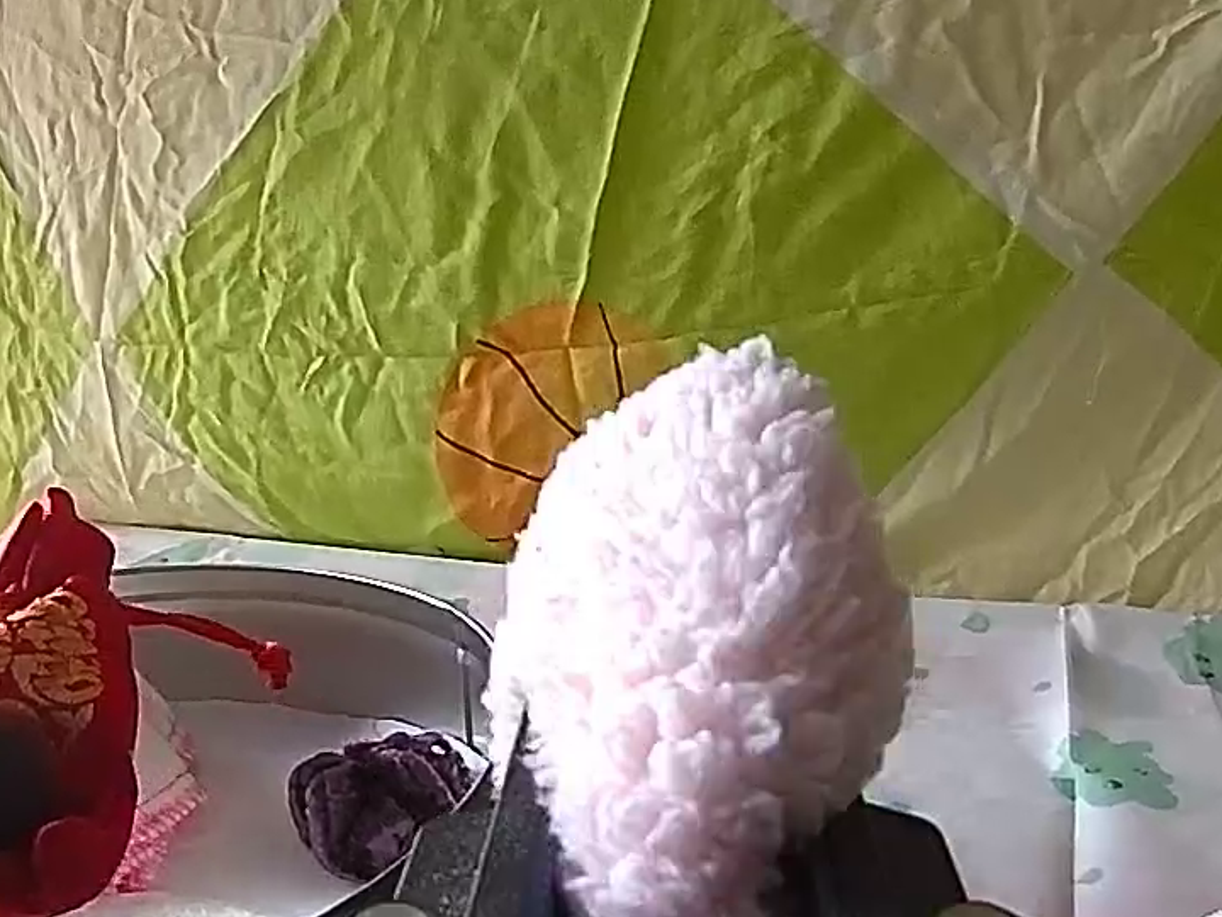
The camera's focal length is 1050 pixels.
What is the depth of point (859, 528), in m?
0.106
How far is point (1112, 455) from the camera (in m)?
0.466
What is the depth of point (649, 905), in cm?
8.4
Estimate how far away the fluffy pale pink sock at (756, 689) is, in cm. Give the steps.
True span ≈ 4.0 cm
Edges: (526, 758), (912, 644)
Span in pixels = √((912 − 526)² + (758 − 644)²) = 402 px
Depth = focal length × true span / span in pixels = 1050 × 4.0 / 402 = 10.4 cm
